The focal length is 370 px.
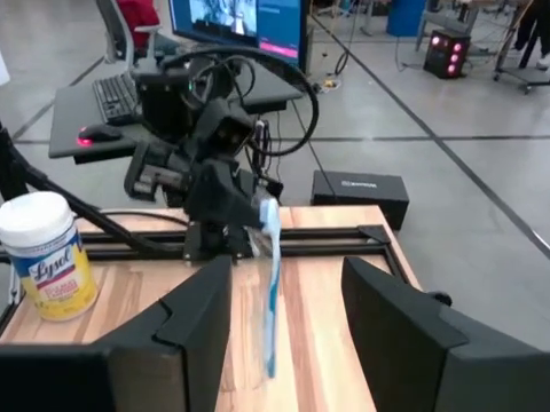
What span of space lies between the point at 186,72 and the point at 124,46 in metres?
3.137

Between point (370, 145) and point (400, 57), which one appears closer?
point (370, 145)

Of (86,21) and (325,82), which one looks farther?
(86,21)

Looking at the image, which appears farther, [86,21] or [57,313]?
[86,21]

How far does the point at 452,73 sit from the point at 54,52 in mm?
5096

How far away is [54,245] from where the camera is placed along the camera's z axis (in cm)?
55.0

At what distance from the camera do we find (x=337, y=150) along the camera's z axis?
10.138 ft

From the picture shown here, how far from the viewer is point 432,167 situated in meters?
2.936

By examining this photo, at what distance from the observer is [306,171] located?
2.791 metres

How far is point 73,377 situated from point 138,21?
11.485 ft

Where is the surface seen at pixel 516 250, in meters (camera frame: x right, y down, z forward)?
(1.392, 0.256, 2.227)

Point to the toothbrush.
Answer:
[272, 287]

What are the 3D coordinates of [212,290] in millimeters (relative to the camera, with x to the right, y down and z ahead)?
(-14, 18, 81)

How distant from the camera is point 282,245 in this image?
815 millimetres

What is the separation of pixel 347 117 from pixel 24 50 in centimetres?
439.3

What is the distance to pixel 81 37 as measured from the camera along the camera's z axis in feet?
16.417

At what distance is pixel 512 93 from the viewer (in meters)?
4.326

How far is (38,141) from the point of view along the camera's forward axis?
288.0 centimetres
